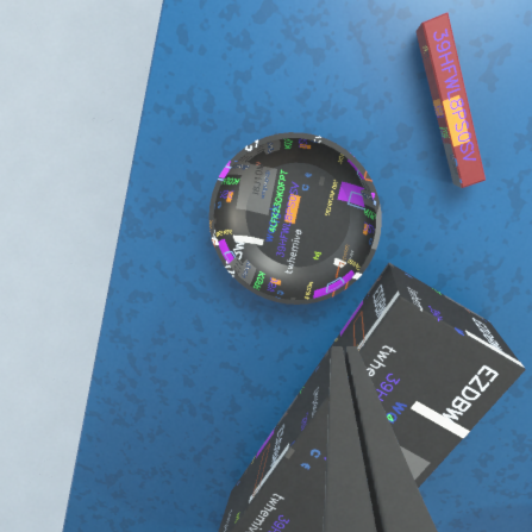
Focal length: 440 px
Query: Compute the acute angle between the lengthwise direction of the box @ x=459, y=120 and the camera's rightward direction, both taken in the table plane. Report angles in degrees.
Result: 69
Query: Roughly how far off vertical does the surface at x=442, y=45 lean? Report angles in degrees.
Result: 90
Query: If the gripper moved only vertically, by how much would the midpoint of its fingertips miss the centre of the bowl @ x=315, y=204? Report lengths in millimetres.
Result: 29
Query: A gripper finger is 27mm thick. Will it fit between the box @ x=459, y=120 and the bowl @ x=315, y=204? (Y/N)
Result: Y
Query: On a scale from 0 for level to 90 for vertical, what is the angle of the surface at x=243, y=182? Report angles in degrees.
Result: 39
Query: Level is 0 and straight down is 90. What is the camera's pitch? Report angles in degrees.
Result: 71
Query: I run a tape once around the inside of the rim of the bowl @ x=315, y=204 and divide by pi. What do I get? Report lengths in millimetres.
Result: 87
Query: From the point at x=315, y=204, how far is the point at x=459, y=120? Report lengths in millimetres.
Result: 84
